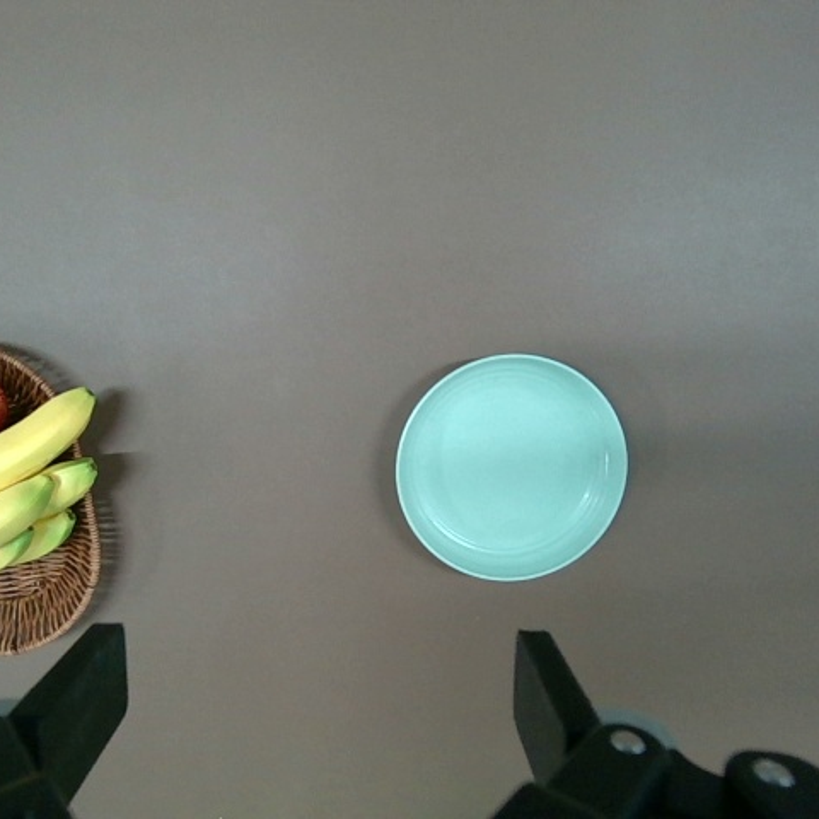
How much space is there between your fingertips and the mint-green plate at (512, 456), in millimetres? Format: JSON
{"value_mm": 444}
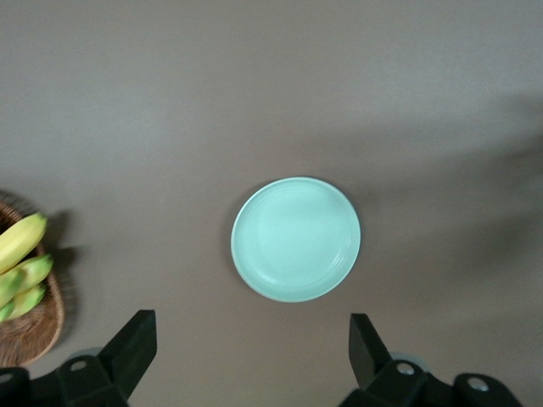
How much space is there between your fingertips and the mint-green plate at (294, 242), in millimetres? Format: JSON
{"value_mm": 362}
